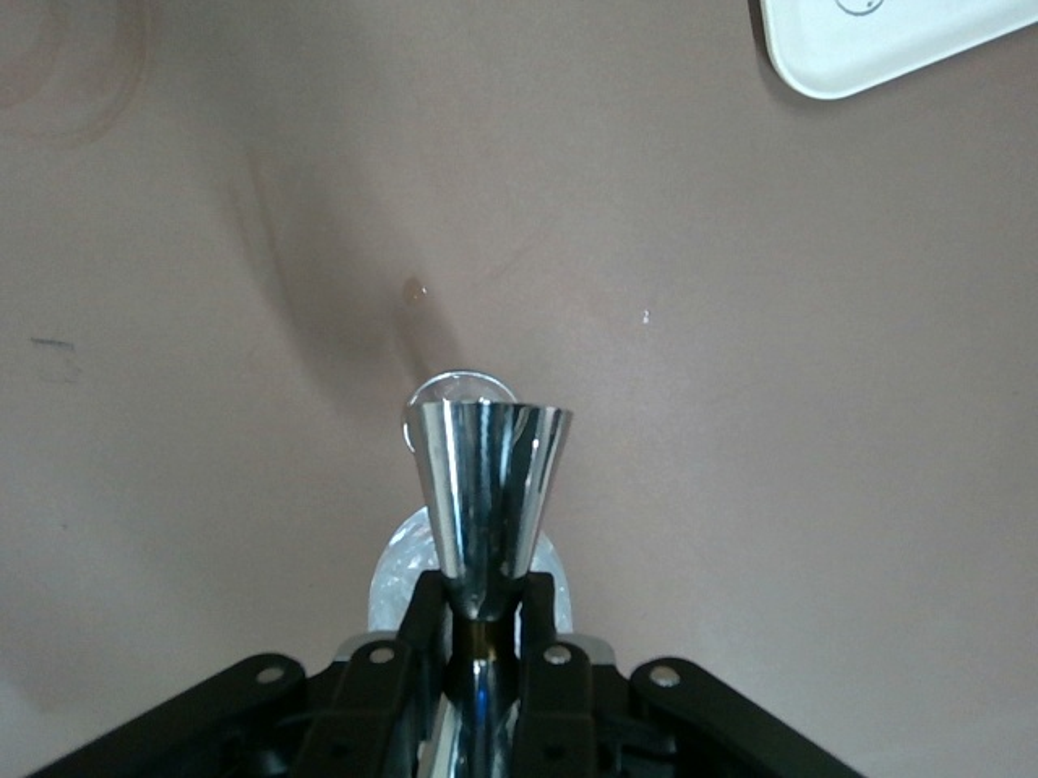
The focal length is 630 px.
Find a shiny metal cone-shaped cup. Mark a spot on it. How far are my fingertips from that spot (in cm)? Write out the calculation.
Where the fingertips would meet: at (484, 633), depth ~ 16.4 cm
Shiny metal cone-shaped cup: at (484, 454), depth ~ 13.9 cm
Forward = object depth - fingertip depth = 13.9 - 16.4 = -2.5 cm
Right of the fingertips ~ 0.1 cm
Down from the fingertips ~ -4.9 cm
Distance = sqrt(forward**2 + right**2 + down**2) = sqrt((-2.5)**2 + 0.1**2 + (-4.9)**2) = 5.5 cm
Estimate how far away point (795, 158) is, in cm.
32.0
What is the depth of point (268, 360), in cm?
34.0
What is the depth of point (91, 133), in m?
0.282
